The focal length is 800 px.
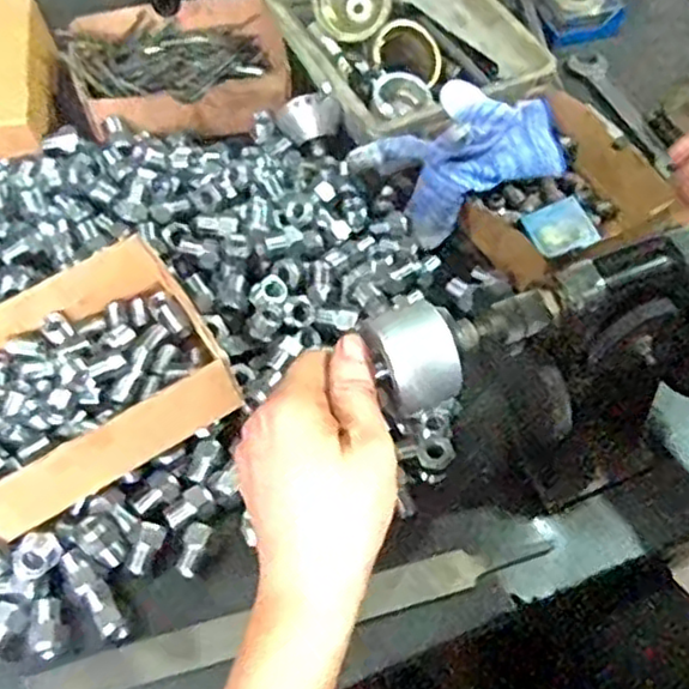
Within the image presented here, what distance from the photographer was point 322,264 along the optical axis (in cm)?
56.3

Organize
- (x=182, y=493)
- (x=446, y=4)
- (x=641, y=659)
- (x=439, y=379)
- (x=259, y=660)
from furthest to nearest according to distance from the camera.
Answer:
(x=446, y=4), (x=641, y=659), (x=182, y=493), (x=439, y=379), (x=259, y=660)

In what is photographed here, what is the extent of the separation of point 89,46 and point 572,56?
0.434 m

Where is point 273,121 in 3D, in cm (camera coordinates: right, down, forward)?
(-5.7, -18.3, 67.9)

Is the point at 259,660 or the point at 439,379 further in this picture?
the point at 439,379

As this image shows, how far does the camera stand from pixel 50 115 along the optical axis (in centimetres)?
67.4

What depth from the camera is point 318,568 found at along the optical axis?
12.29 inches

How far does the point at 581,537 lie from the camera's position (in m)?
0.476

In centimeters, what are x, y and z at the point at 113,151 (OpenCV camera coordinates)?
(-17.7, -14.7, 64.0)

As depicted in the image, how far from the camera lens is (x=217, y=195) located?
606mm

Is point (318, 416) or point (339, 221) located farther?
point (339, 221)

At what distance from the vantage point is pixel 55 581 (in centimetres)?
45.1

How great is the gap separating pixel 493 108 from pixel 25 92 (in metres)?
0.359

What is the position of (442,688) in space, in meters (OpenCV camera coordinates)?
(0.072, 0.252, 0.568)

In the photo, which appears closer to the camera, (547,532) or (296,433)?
(296,433)

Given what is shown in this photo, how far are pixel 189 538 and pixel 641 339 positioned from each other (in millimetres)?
274

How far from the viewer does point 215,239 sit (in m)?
0.574

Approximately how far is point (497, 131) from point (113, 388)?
0.330m

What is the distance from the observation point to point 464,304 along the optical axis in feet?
1.881

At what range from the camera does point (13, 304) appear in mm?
501

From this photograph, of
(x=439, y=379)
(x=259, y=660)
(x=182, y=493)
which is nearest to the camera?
(x=259, y=660)

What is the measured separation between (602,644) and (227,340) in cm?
34.9

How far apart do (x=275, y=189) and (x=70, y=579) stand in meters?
0.305
